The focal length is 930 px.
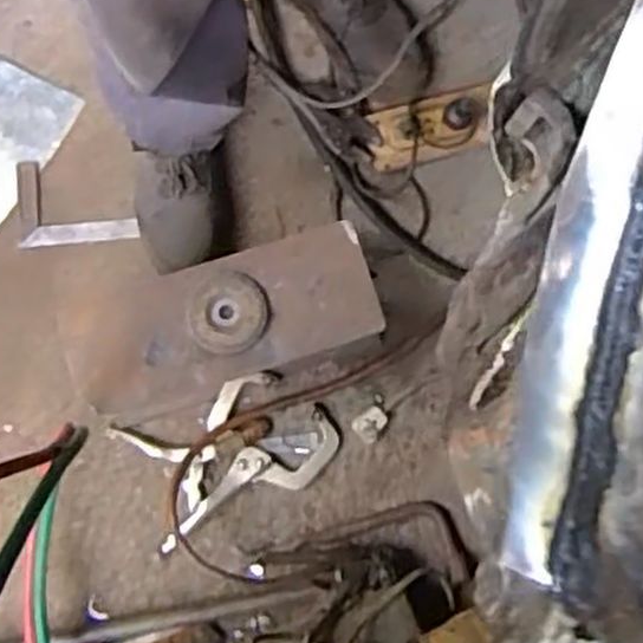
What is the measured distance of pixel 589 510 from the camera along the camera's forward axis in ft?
0.867

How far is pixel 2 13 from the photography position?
1.269 meters

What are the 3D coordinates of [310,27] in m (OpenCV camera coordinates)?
(-0.016, -0.414, 1.267)

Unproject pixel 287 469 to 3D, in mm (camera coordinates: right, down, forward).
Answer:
(-44, 183, 1201)

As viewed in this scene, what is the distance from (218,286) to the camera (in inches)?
37.92

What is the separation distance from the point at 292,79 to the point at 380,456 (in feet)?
1.697

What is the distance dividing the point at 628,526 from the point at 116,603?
100.7cm

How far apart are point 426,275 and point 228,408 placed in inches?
12.15

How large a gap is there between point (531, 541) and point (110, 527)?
1017 mm

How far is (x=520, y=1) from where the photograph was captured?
1251 millimetres

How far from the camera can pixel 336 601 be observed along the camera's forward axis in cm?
109.3

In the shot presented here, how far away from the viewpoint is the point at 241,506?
3.905ft

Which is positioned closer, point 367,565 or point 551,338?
point 551,338

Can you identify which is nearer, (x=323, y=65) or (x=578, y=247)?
(x=578, y=247)

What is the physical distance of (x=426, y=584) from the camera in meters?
1.181

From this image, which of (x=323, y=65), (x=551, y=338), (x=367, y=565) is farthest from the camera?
(x=323, y=65)

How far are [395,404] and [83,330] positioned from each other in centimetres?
43.3

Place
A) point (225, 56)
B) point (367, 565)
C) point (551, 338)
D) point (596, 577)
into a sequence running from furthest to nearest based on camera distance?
point (367, 565)
point (225, 56)
point (551, 338)
point (596, 577)

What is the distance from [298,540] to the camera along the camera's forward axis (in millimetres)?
1193

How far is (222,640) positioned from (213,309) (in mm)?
440

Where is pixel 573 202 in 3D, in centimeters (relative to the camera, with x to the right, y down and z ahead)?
(8.3, -4.0, 31.1)

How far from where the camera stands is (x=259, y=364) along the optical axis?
0.970m
